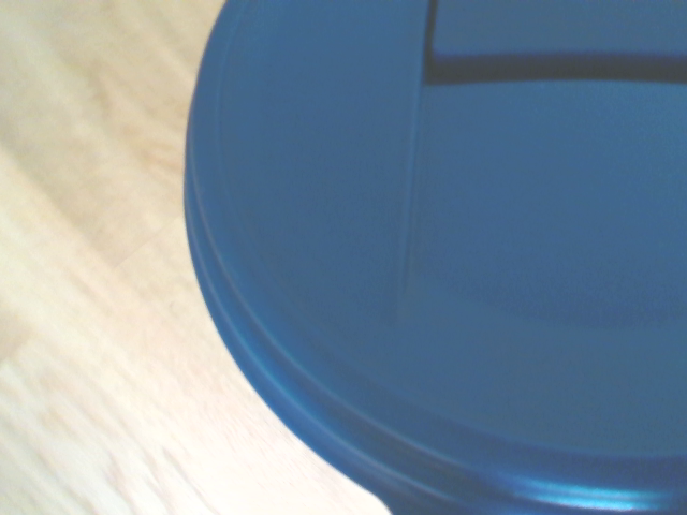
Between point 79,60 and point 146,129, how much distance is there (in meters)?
0.053

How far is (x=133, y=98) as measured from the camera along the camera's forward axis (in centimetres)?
39.7

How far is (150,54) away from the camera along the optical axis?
0.396m

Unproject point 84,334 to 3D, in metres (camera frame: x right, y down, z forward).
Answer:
(-0.161, 0.051, 0.405)

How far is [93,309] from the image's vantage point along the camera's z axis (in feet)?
1.328

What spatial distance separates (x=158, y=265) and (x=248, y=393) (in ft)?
0.340

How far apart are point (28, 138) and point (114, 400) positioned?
0.168m

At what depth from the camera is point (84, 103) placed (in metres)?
0.390

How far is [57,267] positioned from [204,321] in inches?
3.69

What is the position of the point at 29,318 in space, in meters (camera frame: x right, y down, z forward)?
(-0.190, 0.040, 0.396)

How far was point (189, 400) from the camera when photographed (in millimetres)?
425

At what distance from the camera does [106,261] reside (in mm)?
404

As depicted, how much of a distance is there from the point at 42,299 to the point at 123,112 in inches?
4.88

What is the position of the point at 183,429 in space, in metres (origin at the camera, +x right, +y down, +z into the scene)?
(-0.105, 0.116, 0.426)

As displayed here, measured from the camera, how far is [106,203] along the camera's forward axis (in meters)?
0.400

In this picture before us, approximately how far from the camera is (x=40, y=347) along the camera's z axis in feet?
1.311

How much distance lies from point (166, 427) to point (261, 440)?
0.062 meters

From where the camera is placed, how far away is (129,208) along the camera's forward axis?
404mm
